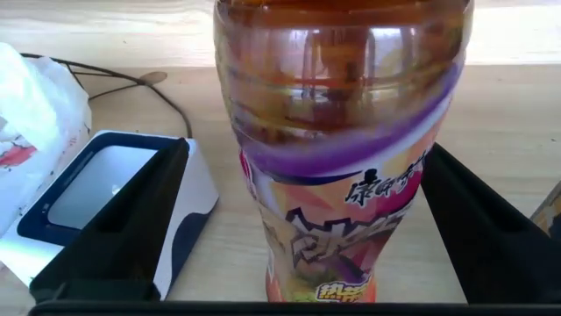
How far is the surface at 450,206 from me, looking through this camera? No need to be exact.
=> Approximately 0.10 m.
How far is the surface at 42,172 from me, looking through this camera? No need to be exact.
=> Approximately 0.25 m.
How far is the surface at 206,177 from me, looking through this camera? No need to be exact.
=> Approximately 0.23 m.
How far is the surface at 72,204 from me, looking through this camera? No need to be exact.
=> Approximately 0.19 m.
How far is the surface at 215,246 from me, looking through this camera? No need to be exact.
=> Approximately 0.23 m.
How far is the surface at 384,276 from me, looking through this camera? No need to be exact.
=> Approximately 0.20 m.
